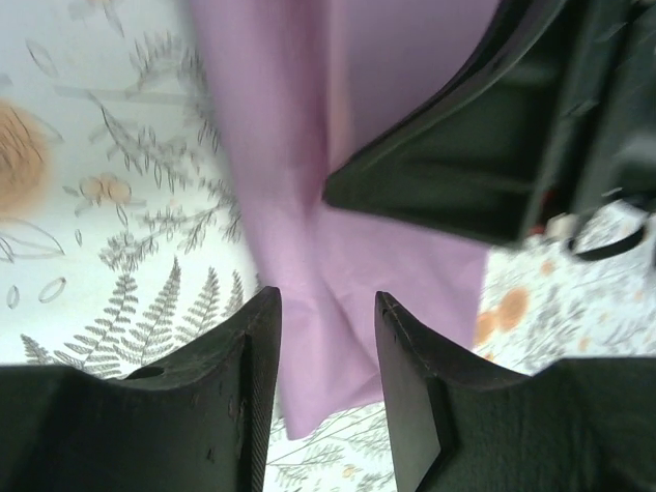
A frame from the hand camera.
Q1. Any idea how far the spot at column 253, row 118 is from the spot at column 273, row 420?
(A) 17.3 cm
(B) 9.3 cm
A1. A

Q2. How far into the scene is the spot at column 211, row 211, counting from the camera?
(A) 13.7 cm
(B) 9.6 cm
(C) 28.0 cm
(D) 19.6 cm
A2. D

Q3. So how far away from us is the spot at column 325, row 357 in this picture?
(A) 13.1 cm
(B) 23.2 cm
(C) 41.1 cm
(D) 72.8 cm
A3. B

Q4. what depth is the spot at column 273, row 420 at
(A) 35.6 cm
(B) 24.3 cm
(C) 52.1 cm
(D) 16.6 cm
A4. B

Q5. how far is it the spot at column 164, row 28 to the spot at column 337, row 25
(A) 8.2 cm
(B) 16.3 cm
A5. A

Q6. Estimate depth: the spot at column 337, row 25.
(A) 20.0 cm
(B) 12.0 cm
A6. A

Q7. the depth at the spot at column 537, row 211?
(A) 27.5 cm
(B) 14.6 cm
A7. B

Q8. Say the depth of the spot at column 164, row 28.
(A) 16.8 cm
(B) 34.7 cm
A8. A

